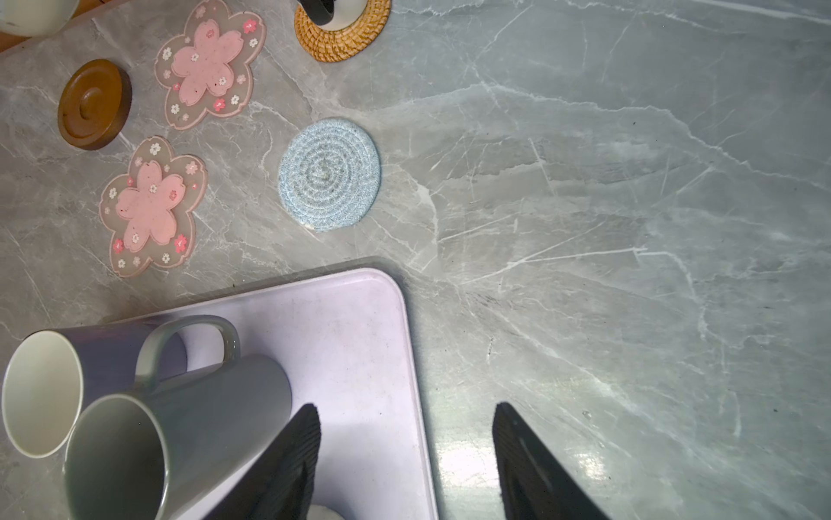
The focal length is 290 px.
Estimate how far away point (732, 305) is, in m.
0.202
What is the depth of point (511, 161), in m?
0.248
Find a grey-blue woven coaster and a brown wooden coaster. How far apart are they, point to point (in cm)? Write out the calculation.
Grey-blue woven coaster: pixel (330, 165), depth ≈ 28.1 cm
Brown wooden coaster: pixel (93, 107), depth ≈ 37.2 cm
Offset across the image ≈ 34.0 cm
Depth offset = 37.2 − 28.1 = 9.1 cm
Straight-line distance = √(offset across the image² + depth offset²) = √(34.0² + 9.1²) = 35.2 cm
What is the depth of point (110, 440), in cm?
18.8
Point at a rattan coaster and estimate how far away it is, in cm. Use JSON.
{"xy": [330, 46], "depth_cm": 29.9}
